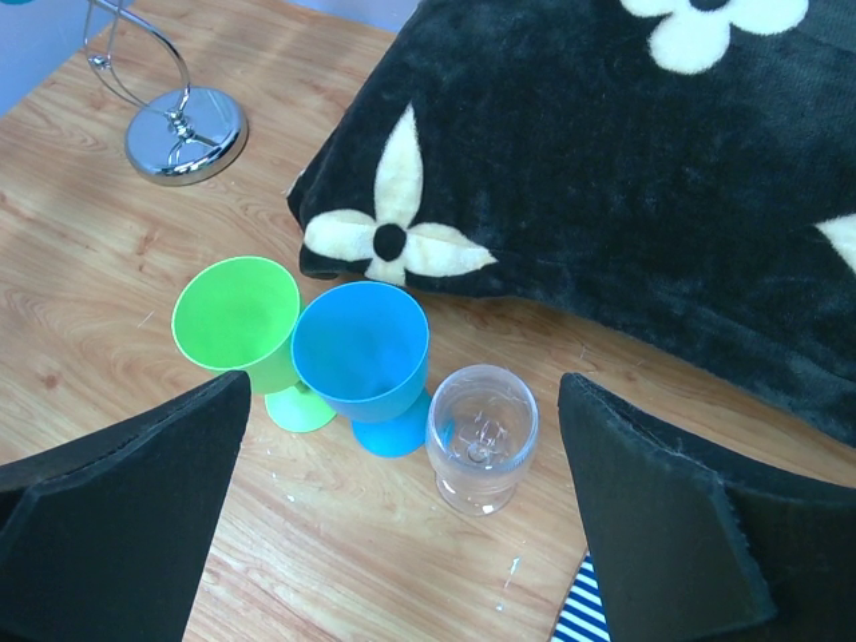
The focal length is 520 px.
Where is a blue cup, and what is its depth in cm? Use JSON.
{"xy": [361, 340], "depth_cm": 37.1}
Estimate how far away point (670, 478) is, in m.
0.083
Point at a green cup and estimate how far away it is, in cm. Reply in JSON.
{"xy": [238, 308], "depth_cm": 38.1}
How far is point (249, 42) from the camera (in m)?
0.719
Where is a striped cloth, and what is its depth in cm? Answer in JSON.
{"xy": [581, 622], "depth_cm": 38.0}
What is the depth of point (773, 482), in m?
0.073
